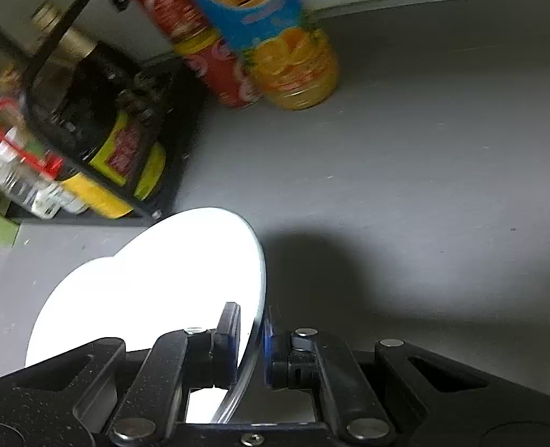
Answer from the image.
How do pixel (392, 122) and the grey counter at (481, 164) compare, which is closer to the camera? The grey counter at (481, 164).
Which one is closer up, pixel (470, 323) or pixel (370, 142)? Pixel (470, 323).
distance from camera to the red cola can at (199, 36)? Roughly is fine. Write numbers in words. Three hundred twenty-six millimetres.
